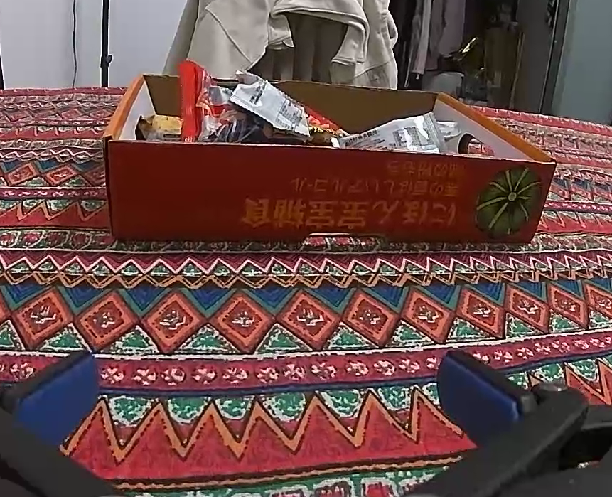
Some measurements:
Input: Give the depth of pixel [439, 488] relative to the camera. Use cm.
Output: approx. 7 centimetres
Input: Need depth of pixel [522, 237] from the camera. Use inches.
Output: approx. 16 inches
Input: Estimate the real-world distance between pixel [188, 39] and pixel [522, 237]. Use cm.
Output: approx. 106 centimetres
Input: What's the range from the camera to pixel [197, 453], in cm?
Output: approx. 20 centimetres
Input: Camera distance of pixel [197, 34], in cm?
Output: approx. 118 centimetres
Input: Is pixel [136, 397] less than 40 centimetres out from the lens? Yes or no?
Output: yes
